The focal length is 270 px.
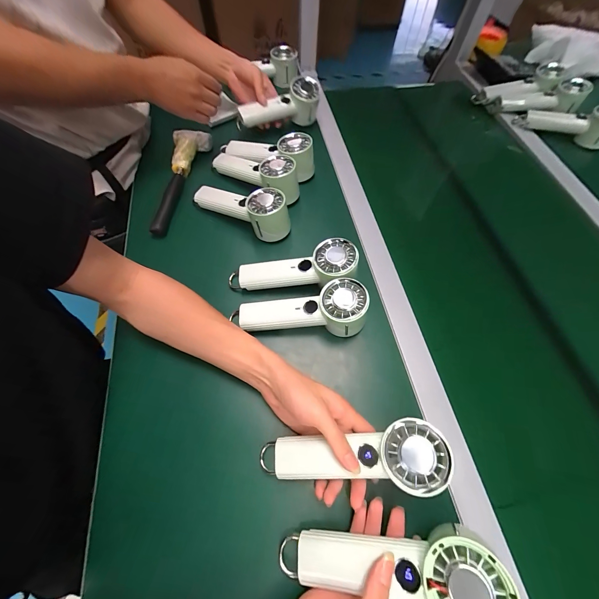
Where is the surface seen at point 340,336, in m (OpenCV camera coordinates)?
(0.058, 0.053, 0.392)

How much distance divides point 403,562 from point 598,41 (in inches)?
50.63

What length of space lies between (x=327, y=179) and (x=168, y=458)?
54.2cm

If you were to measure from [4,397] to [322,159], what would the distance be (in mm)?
575

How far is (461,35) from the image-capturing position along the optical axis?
100.9cm

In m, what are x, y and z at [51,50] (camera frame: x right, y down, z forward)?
(-0.302, -0.304, 0.334)

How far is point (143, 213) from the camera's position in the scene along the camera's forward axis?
0.55 meters

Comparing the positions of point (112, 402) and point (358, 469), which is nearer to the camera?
point (358, 469)

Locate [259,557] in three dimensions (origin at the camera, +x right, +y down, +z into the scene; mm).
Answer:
(-43, 274, 291)

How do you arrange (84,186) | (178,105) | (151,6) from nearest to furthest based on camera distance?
(84,186)
(178,105)
(151,6)

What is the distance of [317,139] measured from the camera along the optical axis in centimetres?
56.9

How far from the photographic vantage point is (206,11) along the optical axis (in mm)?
1786

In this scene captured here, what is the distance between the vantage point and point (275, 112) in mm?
584

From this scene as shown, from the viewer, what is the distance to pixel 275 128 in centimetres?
60.0

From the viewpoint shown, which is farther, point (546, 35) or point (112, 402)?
point (546, 35)

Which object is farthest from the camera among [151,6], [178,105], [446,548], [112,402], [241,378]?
[151,6]

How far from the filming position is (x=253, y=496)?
1.079 ft

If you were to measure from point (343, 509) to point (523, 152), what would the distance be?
83.0 cm

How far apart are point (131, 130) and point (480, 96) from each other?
2.676ft

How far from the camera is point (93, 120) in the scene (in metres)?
0.42

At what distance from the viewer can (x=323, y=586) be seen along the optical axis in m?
0.25

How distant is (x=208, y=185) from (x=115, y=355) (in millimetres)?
318
